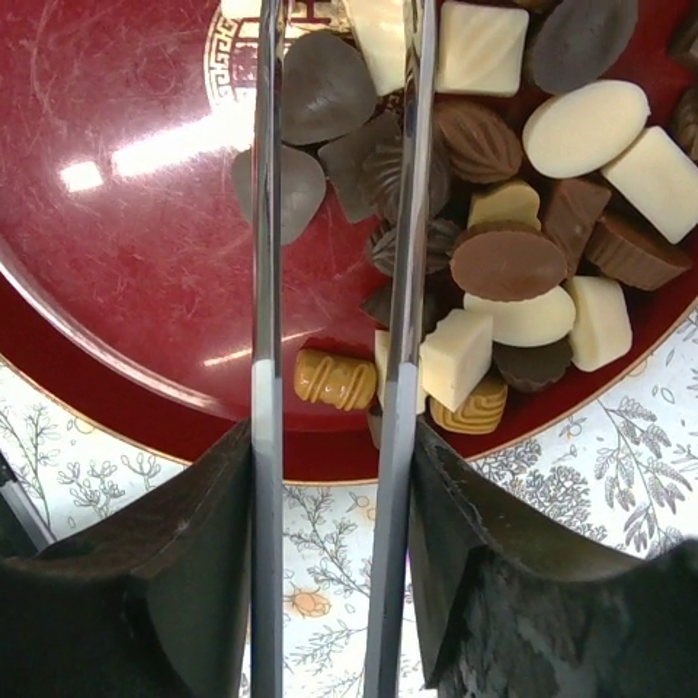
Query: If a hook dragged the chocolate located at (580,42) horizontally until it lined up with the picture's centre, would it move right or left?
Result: left
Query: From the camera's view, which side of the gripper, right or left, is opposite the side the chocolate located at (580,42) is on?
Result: left
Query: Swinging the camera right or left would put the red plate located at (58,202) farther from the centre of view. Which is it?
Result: right
